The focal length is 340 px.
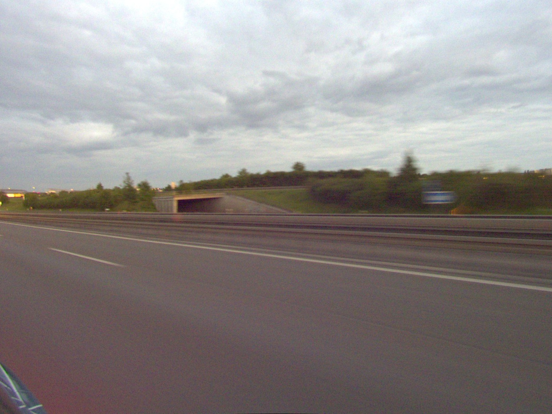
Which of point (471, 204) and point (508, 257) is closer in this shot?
point (508, 257)

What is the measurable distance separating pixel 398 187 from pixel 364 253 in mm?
46204

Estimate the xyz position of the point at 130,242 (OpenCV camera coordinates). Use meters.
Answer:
(-6.90, 1.64, 16.40)

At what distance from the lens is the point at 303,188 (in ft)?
254

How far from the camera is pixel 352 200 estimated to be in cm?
5861

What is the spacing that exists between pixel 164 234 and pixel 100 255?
928 centimetres

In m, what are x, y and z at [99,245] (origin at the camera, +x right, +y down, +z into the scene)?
(-7.71, 1.65, 15.18)

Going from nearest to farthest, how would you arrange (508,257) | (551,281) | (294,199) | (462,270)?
(551,281) < (462,270) < (508,257) < (294,199)

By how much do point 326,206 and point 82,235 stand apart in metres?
48.6

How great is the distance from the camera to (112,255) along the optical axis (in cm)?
1163

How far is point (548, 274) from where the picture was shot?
280 inches

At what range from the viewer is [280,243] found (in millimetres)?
14471

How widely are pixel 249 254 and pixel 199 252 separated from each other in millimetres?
2154

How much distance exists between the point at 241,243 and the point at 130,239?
756 centimetres

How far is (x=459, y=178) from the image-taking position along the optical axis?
4614 centimetres

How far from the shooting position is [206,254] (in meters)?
11.6

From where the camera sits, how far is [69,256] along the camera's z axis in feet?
38.3

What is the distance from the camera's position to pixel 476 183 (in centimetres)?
4245

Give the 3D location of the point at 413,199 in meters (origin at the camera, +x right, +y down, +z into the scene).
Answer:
(19.91, -1.00, 49.43)

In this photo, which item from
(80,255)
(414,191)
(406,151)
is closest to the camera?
(80,255)

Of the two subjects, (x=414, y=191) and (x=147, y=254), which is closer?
(x=147, y=254)

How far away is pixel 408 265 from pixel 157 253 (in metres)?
8.13

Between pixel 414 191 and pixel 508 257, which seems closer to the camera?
pixel 508 257
